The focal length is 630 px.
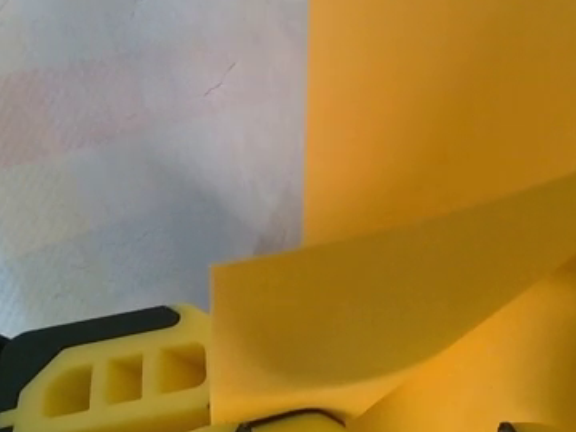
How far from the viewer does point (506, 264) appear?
0.312 ft

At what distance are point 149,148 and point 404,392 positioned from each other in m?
0.099

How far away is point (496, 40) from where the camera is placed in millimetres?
87

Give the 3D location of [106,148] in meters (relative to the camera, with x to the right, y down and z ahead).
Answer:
(-0.055, -0.021, 0.202)

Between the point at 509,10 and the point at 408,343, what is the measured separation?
5.6 centimetres

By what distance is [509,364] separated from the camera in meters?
0.102

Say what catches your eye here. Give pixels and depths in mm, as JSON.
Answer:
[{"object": "paper", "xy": [548, 40], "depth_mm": 81}]

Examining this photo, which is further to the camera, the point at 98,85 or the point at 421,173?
the point at 98,85

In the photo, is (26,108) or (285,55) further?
(26,108)

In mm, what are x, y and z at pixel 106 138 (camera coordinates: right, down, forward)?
(-55, -24, 200)

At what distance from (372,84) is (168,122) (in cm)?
7.4

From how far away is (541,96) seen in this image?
84 millimetres

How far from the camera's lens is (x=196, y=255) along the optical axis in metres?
0.179

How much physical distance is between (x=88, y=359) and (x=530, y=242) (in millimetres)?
93

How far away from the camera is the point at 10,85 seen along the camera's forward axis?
25.1cm

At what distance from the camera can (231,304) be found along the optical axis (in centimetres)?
11.3

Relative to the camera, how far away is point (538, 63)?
0.083 m
